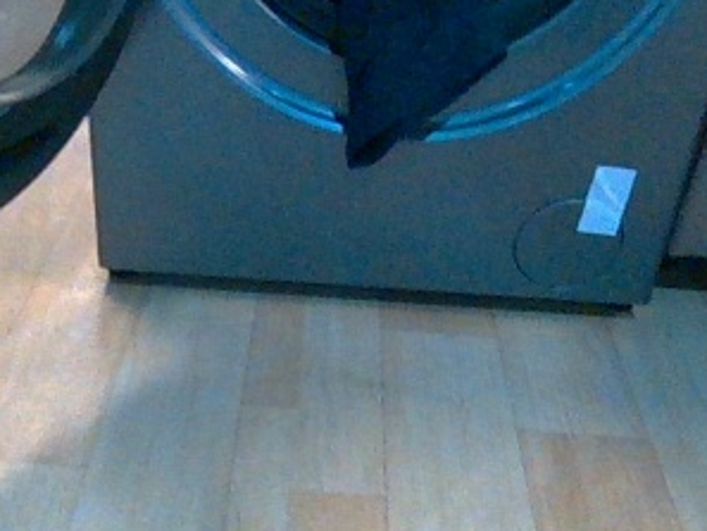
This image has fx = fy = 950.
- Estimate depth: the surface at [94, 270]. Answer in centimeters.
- 111 cm
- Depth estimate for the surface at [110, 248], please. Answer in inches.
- 42 in
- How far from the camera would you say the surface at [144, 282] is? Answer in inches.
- 43 in
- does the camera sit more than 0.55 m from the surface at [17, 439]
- yep
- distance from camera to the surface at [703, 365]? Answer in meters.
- 1.07 m
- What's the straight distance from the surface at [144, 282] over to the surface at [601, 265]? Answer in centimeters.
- 52 cm
